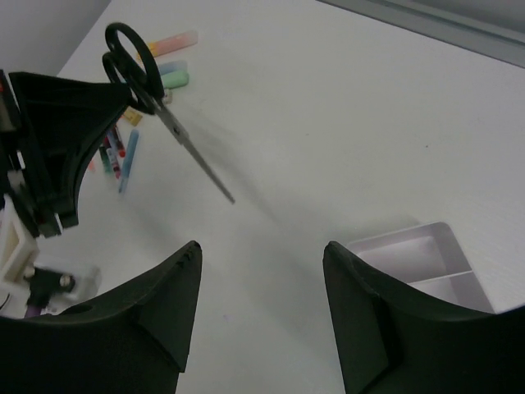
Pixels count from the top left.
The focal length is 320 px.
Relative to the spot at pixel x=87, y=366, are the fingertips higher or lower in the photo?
Higher
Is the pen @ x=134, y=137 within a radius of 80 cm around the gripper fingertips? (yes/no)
Yes
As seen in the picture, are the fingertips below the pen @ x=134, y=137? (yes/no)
Yes
